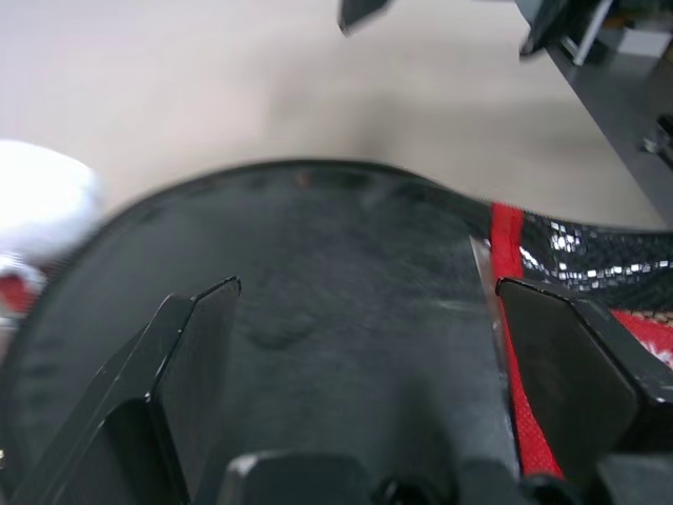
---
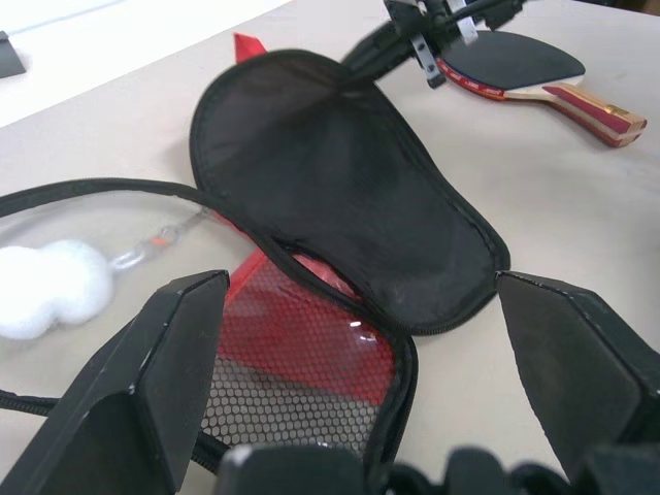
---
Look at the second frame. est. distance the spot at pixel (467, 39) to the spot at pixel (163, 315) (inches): 10.9
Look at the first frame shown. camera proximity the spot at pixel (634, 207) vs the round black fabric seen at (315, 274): round black fabric seen at (315, 274)
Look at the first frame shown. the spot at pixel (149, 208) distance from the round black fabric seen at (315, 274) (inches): 3.3
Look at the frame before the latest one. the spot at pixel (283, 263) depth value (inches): 6.6
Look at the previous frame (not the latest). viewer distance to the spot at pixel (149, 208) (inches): 7.3
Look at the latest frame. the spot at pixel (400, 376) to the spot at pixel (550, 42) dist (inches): 19.3
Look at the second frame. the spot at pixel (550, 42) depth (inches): 19.4
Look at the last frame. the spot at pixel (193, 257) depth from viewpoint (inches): 10.0
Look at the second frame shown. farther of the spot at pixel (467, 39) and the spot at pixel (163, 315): spot at pixel (467, 39)
